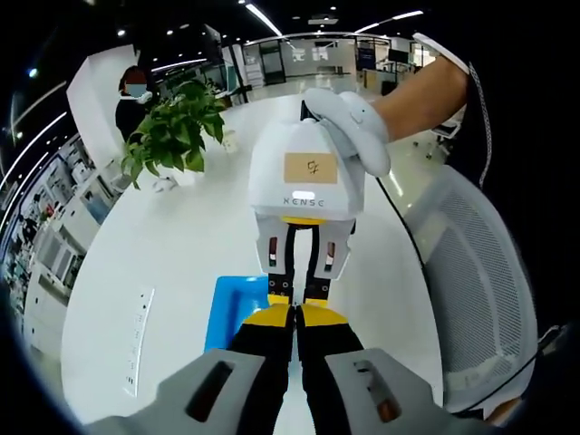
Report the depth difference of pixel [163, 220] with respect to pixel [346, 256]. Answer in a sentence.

Compared with pixel [346, 256], pixel [163, 220] is farther from the lens by 33.7 cm.

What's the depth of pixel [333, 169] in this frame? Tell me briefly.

The camera sees pixel [333, 169] at a depth of 9.0 cm.

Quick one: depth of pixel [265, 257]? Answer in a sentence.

From the viewpoint of this photo, pixel [265, 257] is 16.8 cm away.

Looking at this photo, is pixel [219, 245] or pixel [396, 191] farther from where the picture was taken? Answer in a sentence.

Looking at pixel [219, 245] and pixel [396, 191], the one further back is pixel [396, 191].

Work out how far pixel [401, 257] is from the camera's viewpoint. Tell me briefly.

The camera's distance to pixel [401, 257] comes out to 32.3 cm.

